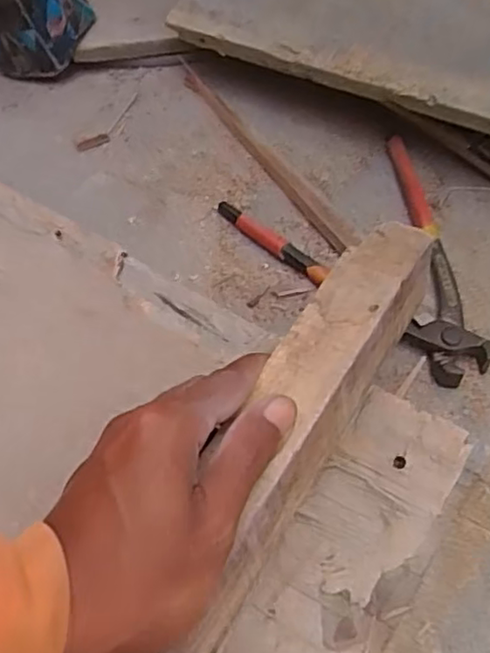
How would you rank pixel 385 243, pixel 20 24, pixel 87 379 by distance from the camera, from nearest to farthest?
pixel 385 243
pixel 87 379
pixel 20 24

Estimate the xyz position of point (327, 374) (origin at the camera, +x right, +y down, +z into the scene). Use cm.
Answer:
(3.6, 2.1, 29.9)

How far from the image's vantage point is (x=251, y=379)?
291mm

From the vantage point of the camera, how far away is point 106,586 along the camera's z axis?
22.3 centimetres

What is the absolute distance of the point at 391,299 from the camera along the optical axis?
32.1cm

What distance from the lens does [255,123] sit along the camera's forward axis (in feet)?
1.809

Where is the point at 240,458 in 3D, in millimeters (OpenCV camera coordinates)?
(-2, 51, 260)

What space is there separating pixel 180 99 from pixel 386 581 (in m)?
0.428

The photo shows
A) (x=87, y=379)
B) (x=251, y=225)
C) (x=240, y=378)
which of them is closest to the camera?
(x=240, y=378)

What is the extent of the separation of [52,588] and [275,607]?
122mm

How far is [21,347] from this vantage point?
1.285 feet

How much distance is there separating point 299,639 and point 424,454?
103 mm

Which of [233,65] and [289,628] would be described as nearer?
[289,628]

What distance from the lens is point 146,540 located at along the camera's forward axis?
23.0 centimetres

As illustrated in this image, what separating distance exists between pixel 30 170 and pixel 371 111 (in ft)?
0.933

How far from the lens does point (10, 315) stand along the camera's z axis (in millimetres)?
407

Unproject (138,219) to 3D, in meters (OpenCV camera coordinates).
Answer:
(-0.081, -0.081, 0.503)

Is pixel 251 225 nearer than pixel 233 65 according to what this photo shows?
Yes

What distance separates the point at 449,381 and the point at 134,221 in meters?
0.253

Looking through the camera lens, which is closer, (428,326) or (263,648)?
(263,648)

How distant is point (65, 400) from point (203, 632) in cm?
15.0

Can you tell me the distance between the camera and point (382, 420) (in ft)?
1.127

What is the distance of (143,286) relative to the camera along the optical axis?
40.9 centimetres
